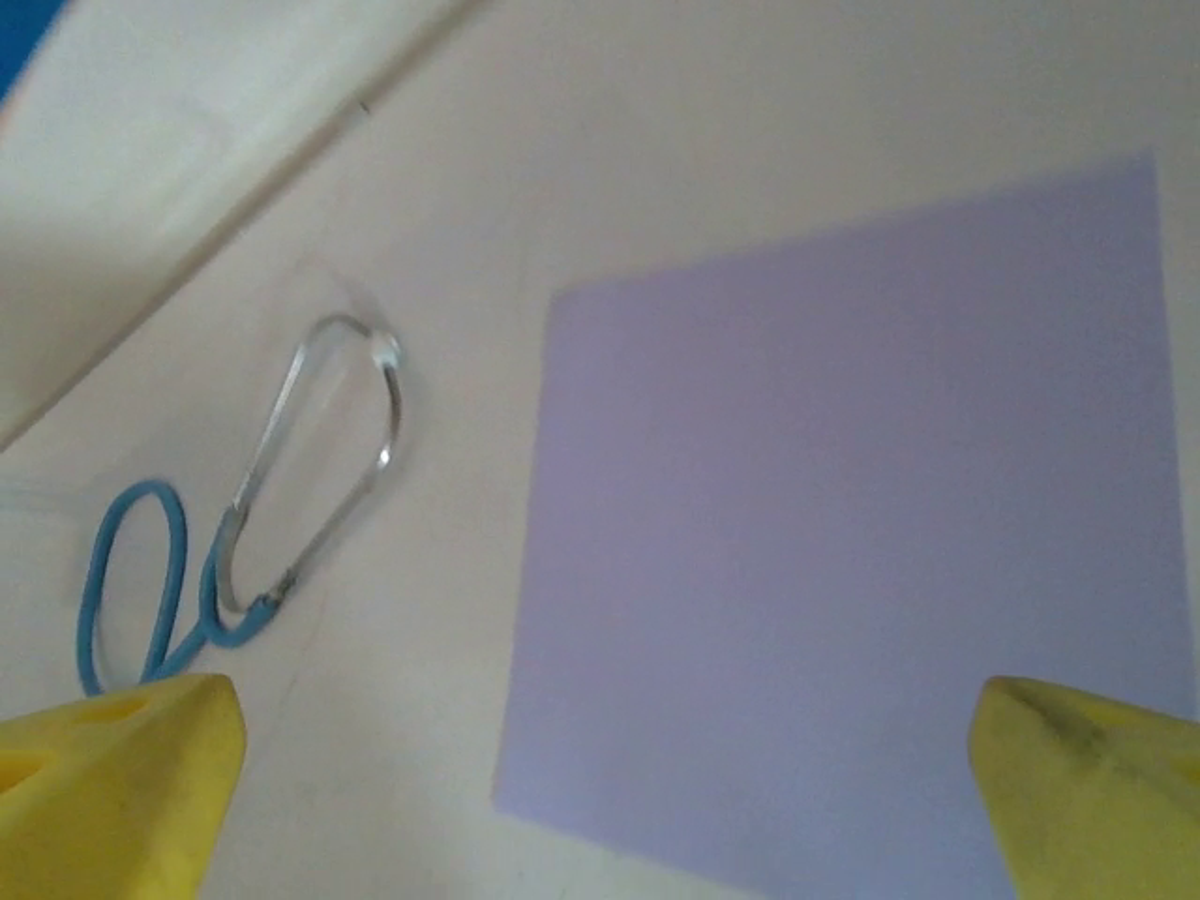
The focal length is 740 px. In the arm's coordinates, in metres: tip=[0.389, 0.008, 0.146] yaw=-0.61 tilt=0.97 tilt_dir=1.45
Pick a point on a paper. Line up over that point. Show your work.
Paper: pixel (855, 477)
Where the gripper would land: (880, 718)
Error right in the picture ≈ 0.001 m
Error up in the picture ≈ 0.064 m
Picture right, in the arm's axes = (cos(yaw), sin(yaw)) = (cos(-0.61), sin(-0.61)) = (0.820, -0.573)
Picture up, in the arm's axes = (-sin(yaw), cos(yaw)) = (0.573, 0.820)
Move = error right * picture right + error up * picture up = 0.001 * (0.820, -0.573) + 0.064 * (0.573, 0.820) = (0.037, 0.052) m
New position = tip + move = (0.389, 0.008) + (0.037, 0.052) = (0.426, 0.060) m
Length of the move = sqrt(0.037^2 + 0.052^2) = 0.064 m
Lined up to begin with (within 0.02 m)? 0.064 >= 0.02, so no
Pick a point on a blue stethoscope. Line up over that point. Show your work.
Blue stethoscope: pixel (164, 660)
Where the gripper would land: (880, 718)
Error right in the picture ≈ -0.397 m
Error up in the picture ≈ 0.027 m
Picture right, in the arm's axes = (cos(yaw), sin(yaw)) = (cos(-0.61), sin(-0.61)) = (0.820, -0.573)
Picture up, in the arm's axes = (-sin(yaw), cos(yaw)) = (0.573, 0.820)
Move = error right * picture right + error up * picture up = -0.397 * (0.820, -0.573) + 0.027 * (0.573, 0.820) = (-0.310, 0.250) m
New position = tip + move = (0.389, 0.008) + (-0.310, 0.250) = (0.079, 0.258) m
Length of the move = sqrt((-0.310)^2 + 0.250^2) = 0.398 m
Lined up to begin with (within 0.02 m)? 0.398 >= 0.02, so no
